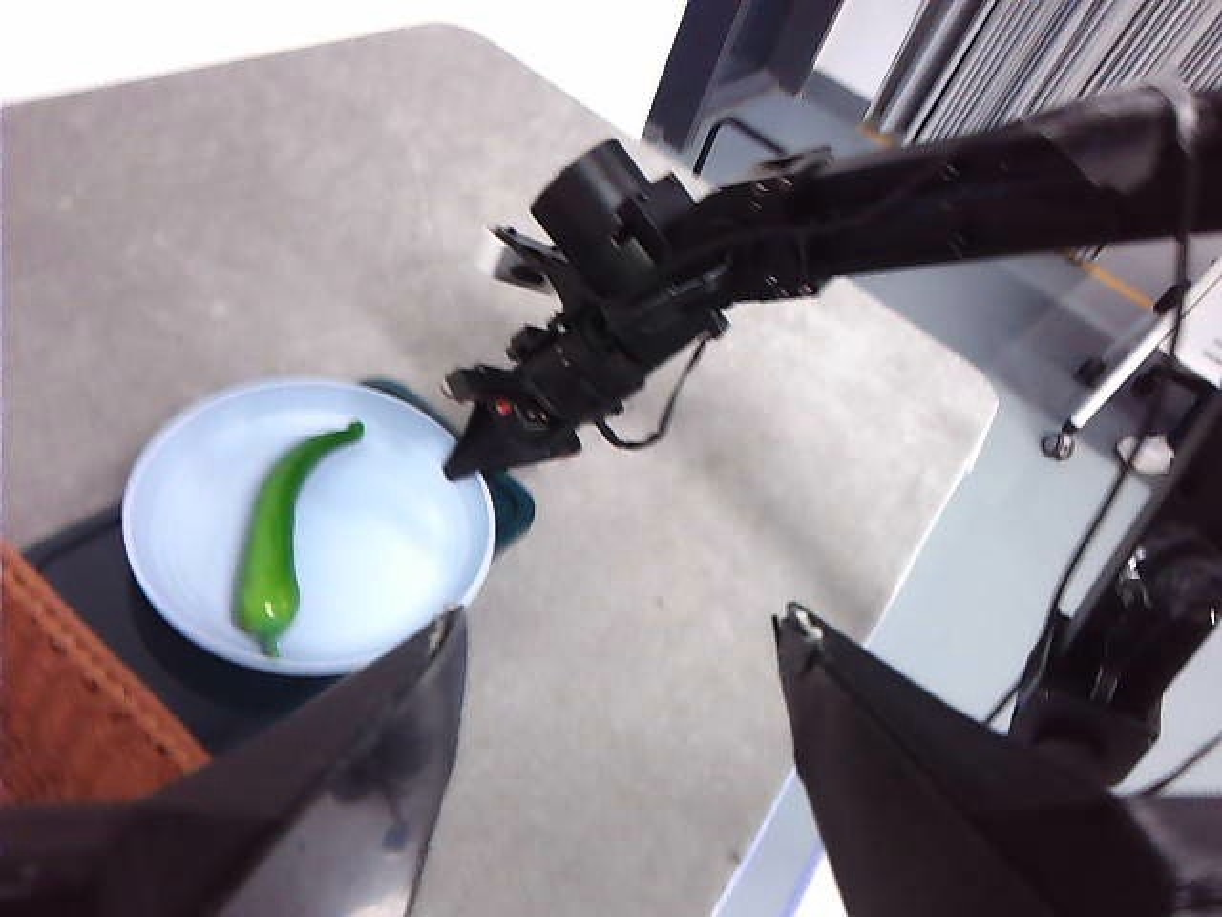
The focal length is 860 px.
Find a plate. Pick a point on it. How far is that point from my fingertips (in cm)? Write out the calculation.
Where the fingertips would meet: pixel (625, 635), depth: about 13.3 cm
Plate: pixel (392, 535), depth: about 55.2 cm
Ahead = object depth - fingertip depth = 55.2 - 13.3 = 41.9 cm
Right of the fingertips: about -14.8 cm
Down from the fingertips: about 2.1 cm
Total distance = sqrt(ahead^2 + right^2 + down^2) = sqrt(41.9^2 + (-14.8)^2 + 2.1^2) = 44.5 cm
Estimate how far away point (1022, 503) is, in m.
2.220
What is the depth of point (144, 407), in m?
0.560
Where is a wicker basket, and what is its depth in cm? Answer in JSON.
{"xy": [86, 734], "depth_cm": 38.7}
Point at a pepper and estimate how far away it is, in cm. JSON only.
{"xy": [270, 597], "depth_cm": 47.5}
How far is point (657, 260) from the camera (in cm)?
45.9
